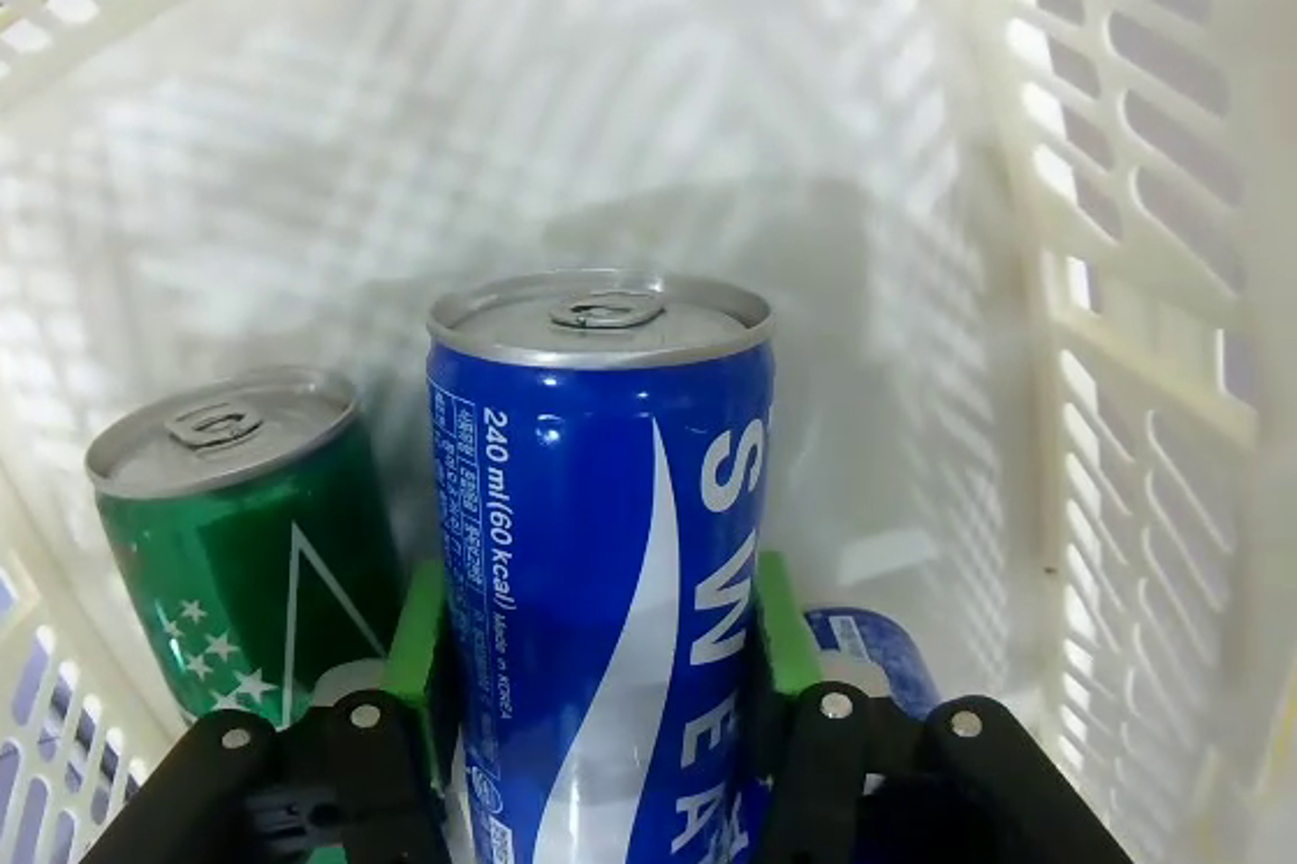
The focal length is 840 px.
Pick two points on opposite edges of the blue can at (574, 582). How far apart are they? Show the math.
Physical size ≈ 4.3 cm
Edges: (450, 582), (749, 582)
Size in pixels = 749 - 450 = 299 px
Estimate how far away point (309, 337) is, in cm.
16.2
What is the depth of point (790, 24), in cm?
13.7
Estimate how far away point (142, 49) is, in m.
0.143
